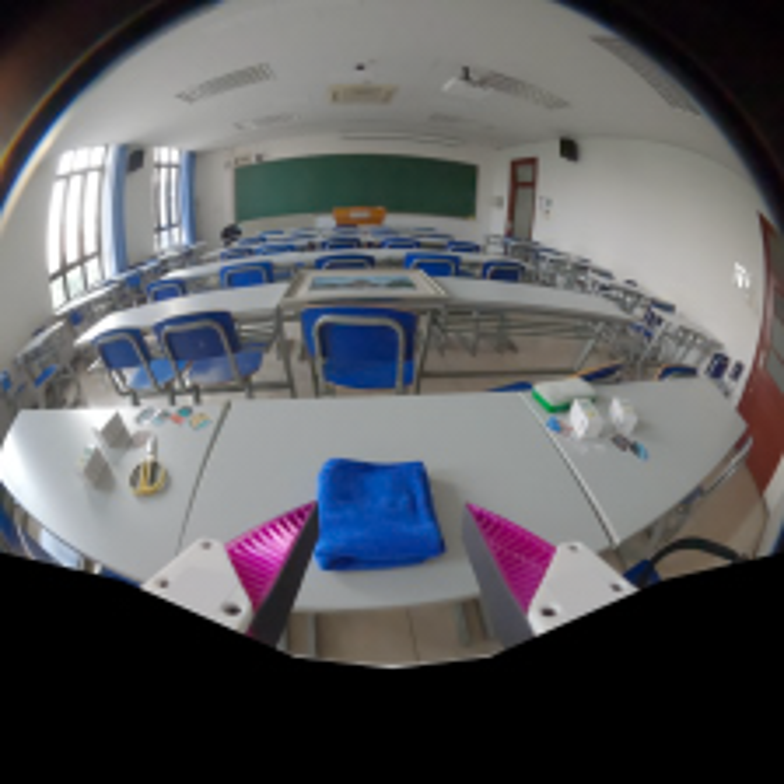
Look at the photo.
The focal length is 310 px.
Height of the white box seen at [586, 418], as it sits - 5 centimeters
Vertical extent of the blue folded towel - 4 centimeters
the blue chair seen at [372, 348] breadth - 37 centimeters
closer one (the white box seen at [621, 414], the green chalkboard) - The white box
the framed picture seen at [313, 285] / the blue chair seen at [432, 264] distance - 100 centimeters
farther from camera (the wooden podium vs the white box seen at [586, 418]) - The wooden podium
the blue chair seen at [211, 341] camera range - 102 centimeters
